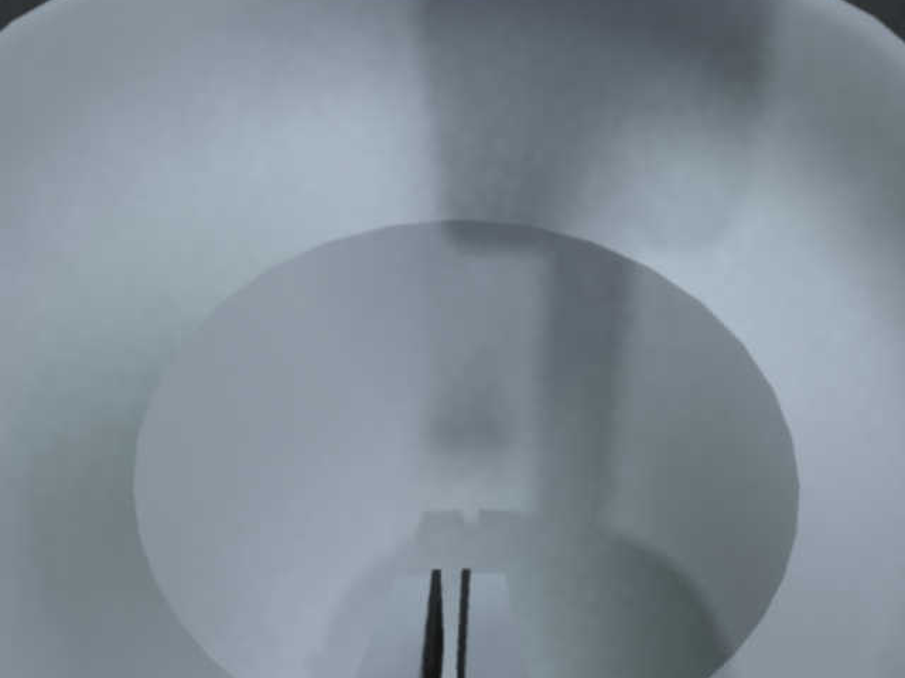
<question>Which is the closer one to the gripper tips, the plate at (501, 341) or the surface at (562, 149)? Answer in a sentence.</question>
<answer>Between the plate and the surface at (562, 149), the closer to the fingers is the plate.</answer>
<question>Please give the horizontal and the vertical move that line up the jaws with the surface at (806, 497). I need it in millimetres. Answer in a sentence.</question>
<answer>To line the gripper up with the surface at (806, 497), it should move 69 millimetres right and 4 millimetres up.</answer>
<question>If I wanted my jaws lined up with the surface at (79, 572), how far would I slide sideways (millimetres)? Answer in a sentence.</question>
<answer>Relative to the jaws, the side-to-side position of the surface at (79, 572) is 77 millimetres left.</answer>
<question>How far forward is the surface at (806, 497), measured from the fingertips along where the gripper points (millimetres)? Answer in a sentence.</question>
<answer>Ignoring sideways offset, the surface at (806, 497) is ahead of the fingertips along the gripper's pointing direction by 25 millimetres.</answer>
